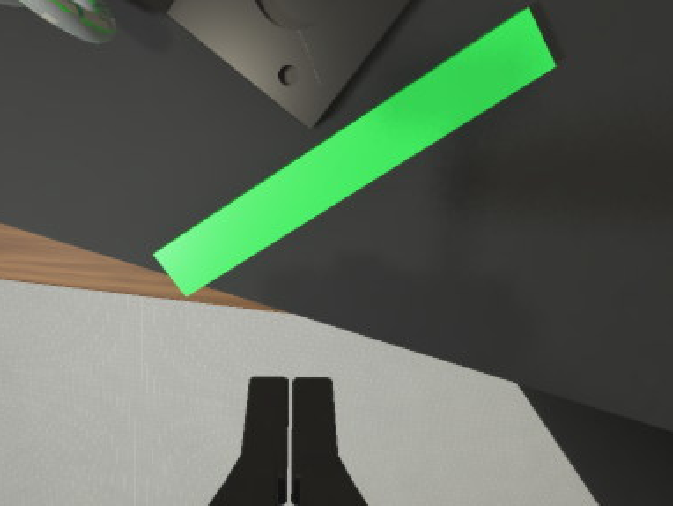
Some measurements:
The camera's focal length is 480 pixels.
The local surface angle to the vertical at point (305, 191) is 90°.
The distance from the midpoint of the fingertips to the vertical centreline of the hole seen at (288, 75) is 3.4 inches.
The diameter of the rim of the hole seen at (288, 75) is 0.3 inches.
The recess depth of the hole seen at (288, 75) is 0.4 inches.
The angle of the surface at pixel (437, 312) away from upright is 90°.
